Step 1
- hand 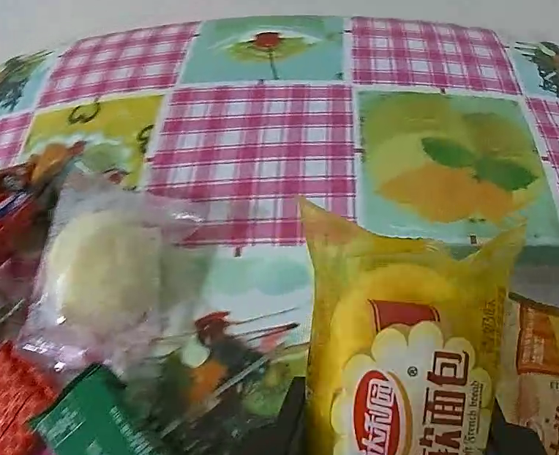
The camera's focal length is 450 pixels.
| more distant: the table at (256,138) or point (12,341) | table at (256,138) |
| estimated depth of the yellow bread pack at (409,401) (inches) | 3 |
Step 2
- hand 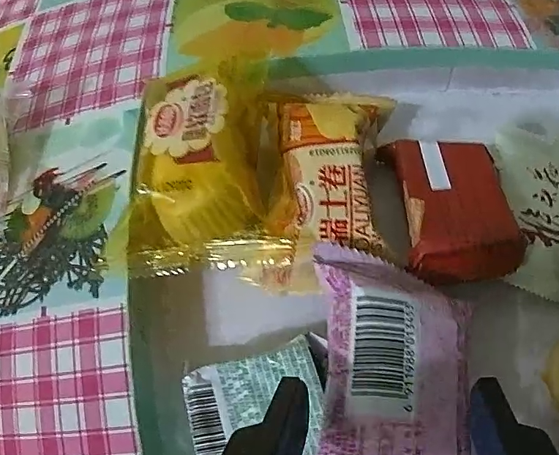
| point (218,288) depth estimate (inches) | 8 |
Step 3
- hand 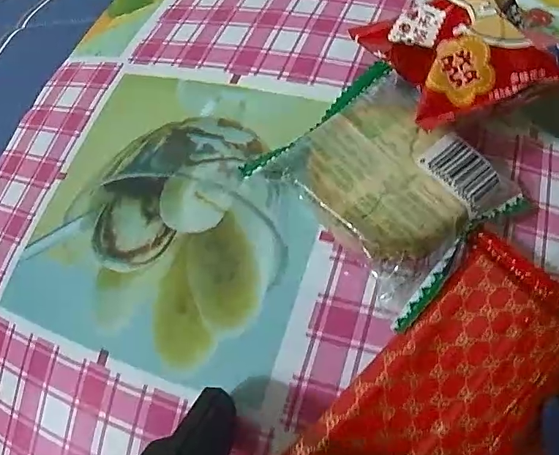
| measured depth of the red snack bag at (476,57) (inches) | 4 |
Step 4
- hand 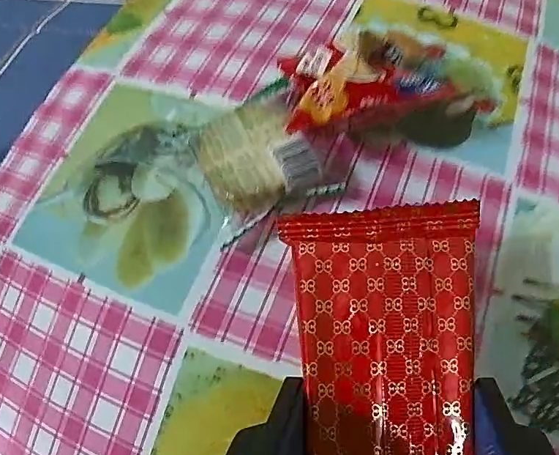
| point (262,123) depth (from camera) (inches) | 8 |
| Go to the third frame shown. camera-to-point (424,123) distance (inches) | 5 |
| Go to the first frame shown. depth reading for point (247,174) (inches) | 10 |
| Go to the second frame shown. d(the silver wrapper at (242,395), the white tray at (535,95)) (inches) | 9 |
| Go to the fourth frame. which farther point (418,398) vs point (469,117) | point (469,117) |
